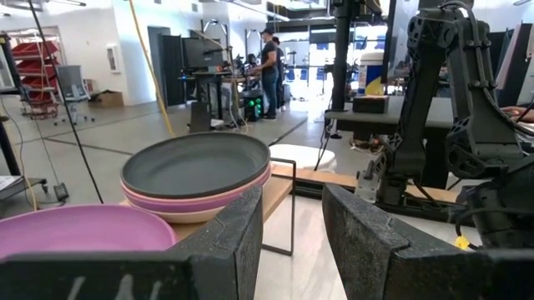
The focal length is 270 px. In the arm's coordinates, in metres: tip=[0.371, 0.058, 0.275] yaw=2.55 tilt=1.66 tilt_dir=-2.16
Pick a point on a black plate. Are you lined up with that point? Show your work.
Black plate: at (198, 165)
Spot straight below the gripper: below the picture
Error right in the picture ≈ -0.114 m
Error up in the picture ≈ 0.275 m
Picture right, in the arm's axes = (cos(yaw), sin(yaw)) = (cos(2.55), sin(2.55)) = (-0.830, 0.558)
Picture up, in the arm's axes = (-sin(yaw), cos(yaw)) = (-0.558, -0.830)
Move = error right × picture right + error up × picture up = -0.114 × (-0.830, 0.558) + 0.275 × (-0.558, -0.830) = (-0.059, -0.292) m
New position = tip + move = (0.371, 0.058) + (-0.059, -0.292) = (0.312, -0.234) m
Length of the move = √((-0.059)² + (-0.292)²) = 0.298 m
Lined up (within 0.02 m)? 0.298 ≥ 0.02, so no
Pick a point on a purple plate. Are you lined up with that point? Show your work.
Purple plate: at (98, 227)
Spot straight below the gripper: below the picture
Error right in the picture ≈ -0.186 m
Error up in the picture ≈ 0.145 m
Picture right, in the arm's axes = (cos(yaw), sin(yaw)) = (cos(2.55), sin(2.55)) = (-0.830, 0.558)
Picture up, in the arm's axes = (-sin(yaw), cos(yaw)) = (-0.558, -0.830)
Move = error right × picture right + error up × picture up = -0.186 × (-0.830, 0.558) + 0.145 × (-0.558, -0.830) = (0.073, -0.224) m
New position = tip + move = (0.371, 0.058) + (0.073, -0.224) = (0.444, -0.166) m
Length of the move = √(0.073² + (-0.224)²) = 0.236 m
Lined up (within 0.02 m)? 0.236 ≥ 0.02, so no
